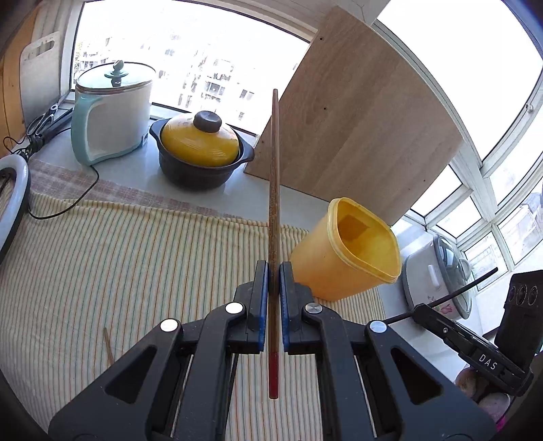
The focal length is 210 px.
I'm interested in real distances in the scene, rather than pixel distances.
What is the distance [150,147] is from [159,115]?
10.8 cm

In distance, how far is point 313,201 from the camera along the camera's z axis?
0.501m

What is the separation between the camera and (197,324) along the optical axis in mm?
72

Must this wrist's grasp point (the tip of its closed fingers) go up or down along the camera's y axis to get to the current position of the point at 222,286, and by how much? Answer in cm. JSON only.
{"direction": "down", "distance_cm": 6.3}

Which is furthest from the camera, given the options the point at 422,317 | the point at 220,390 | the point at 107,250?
the point at 107,250

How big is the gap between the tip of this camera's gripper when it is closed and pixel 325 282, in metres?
0.185

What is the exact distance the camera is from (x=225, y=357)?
5.5cm

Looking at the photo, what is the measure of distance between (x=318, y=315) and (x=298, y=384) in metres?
0.259

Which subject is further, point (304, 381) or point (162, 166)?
point (162, 166)

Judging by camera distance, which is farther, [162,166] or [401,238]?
[401,238]

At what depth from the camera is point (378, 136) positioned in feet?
1.311

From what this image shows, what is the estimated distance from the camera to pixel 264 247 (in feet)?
1.150

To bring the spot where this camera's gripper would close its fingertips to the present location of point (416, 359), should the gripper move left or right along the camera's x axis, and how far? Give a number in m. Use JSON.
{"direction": "right", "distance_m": 0.050}

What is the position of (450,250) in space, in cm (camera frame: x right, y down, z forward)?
(53.8, 10.2, 45.3)

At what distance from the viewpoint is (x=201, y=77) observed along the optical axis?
379 mm

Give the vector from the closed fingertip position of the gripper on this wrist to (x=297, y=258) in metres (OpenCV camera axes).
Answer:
(0.041, 0.032, 0.197)

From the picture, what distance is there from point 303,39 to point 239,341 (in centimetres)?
47.8

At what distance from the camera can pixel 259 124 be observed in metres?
0.486

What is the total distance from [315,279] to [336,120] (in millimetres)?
298

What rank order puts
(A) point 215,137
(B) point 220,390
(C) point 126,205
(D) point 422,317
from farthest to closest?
(A) point 215,137, (C) point 126,205, (D) point 422,317, (B) point 220,390

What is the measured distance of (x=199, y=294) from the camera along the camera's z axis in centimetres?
25.6

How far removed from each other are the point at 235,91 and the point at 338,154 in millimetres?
278

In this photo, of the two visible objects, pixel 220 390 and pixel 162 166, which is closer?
pixel 220 390

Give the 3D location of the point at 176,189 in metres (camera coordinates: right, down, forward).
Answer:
(-0.165, -0.046, 0.336)

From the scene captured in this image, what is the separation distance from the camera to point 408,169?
47.0cm

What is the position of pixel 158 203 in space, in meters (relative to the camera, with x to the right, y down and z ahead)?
(-0.182, -0.021, 0.303)

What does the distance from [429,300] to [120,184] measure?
69.2 cm
